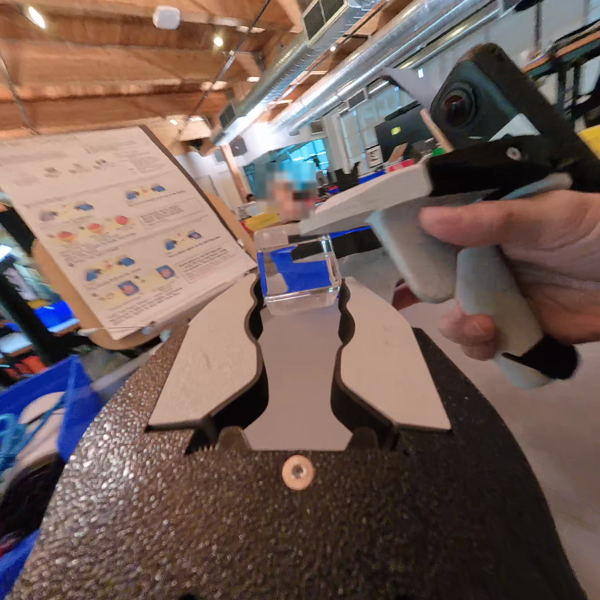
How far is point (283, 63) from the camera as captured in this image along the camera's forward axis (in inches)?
148.89

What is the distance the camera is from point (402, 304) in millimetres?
174

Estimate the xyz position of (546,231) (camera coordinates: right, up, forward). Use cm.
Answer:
(10.4, 2.9, 10.6)

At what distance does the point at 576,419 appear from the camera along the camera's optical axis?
18.4 cm

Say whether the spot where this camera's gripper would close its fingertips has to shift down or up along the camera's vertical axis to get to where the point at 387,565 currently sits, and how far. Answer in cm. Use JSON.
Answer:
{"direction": "down", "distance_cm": 5.1}

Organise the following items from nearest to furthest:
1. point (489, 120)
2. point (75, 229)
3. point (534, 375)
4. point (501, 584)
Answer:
point (501, 584) < point (534, 375) < point (489, 120) < point (75, 229)

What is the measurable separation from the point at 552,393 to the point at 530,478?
22.4 centimetres

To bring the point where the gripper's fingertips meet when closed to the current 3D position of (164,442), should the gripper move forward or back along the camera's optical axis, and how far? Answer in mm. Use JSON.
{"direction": "back", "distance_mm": 86}

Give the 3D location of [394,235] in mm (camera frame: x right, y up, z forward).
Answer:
(41, 28, 108)

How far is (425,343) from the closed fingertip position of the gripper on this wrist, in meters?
0.077

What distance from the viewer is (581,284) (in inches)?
4.80

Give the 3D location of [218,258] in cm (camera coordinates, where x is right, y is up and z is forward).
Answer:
(-16.5, 8.4, 51.3)

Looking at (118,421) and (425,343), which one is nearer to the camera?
(118,421)

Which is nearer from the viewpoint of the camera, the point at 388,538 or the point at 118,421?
the point at 388,538

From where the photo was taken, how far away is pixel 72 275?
39.4 centimetres

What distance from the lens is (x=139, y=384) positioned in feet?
0.231

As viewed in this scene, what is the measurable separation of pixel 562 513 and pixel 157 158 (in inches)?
29.75

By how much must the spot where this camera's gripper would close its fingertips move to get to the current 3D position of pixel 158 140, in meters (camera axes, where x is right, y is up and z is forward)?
(-0.327, 0.357, 0.439)

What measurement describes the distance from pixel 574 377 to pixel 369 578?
281 mm

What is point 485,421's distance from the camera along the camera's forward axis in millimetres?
62

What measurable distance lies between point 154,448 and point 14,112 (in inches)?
237.96

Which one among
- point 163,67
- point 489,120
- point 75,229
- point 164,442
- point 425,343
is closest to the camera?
point 164,442

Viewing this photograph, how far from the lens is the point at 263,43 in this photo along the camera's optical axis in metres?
4.364

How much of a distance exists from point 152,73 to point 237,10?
149.7cm

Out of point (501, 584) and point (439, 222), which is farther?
point (439, 222)

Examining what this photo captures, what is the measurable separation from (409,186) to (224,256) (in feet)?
1.522

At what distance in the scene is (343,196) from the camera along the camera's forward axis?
4.44 inches
